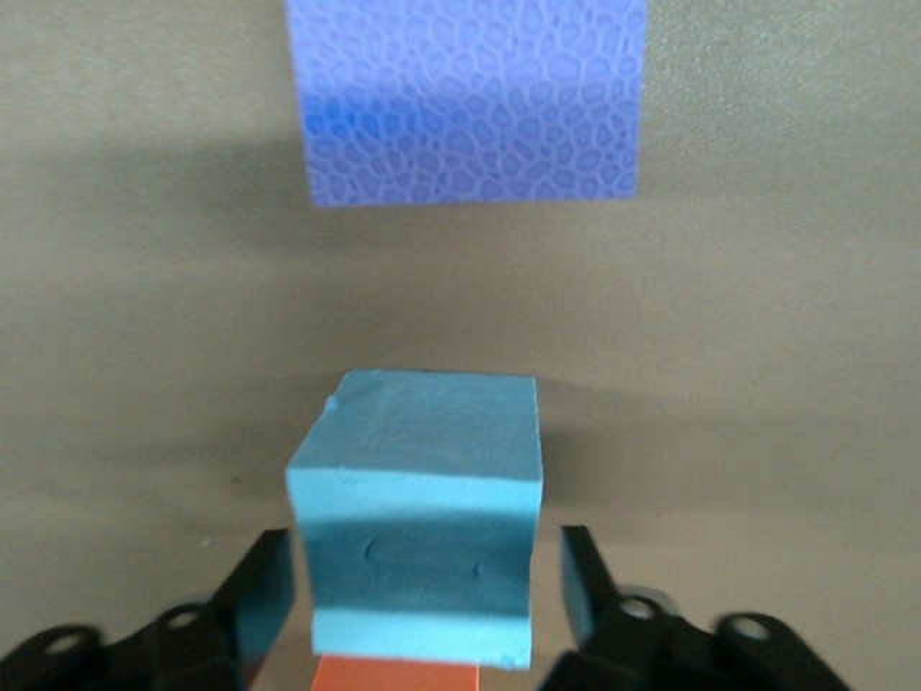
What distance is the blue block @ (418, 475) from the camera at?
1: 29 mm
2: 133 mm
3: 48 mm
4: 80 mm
2
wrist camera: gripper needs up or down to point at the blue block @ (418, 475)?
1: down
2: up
2
